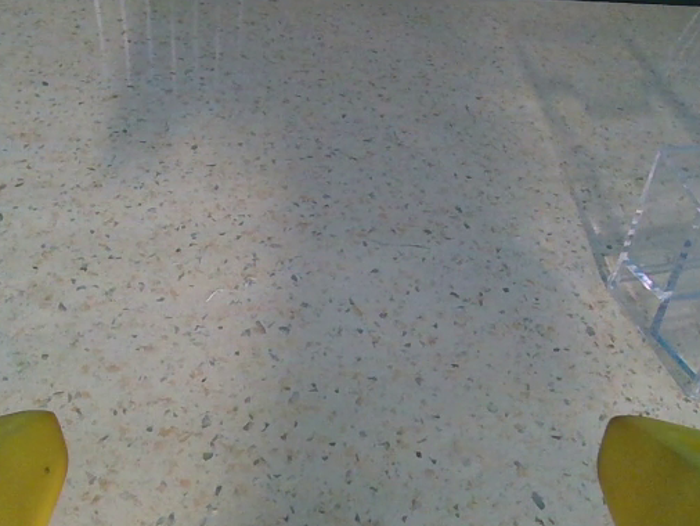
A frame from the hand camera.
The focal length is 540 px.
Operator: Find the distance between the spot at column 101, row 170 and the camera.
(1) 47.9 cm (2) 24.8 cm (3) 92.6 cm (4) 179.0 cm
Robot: 2
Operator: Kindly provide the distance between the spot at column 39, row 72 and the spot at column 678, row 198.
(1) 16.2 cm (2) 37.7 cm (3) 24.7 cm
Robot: 2
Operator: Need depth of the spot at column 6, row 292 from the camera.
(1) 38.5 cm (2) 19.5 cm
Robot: 2
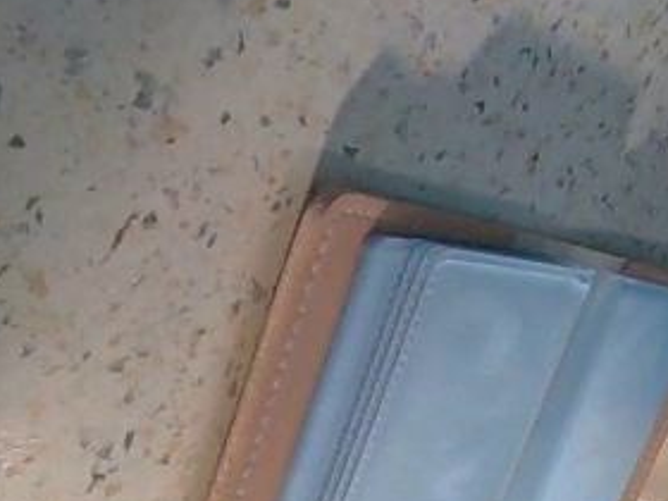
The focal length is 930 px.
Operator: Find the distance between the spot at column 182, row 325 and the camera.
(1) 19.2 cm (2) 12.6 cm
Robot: 2
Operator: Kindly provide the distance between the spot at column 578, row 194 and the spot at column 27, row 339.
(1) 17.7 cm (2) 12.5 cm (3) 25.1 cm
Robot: 2
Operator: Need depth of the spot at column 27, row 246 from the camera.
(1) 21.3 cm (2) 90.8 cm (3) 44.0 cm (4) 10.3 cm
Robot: 4
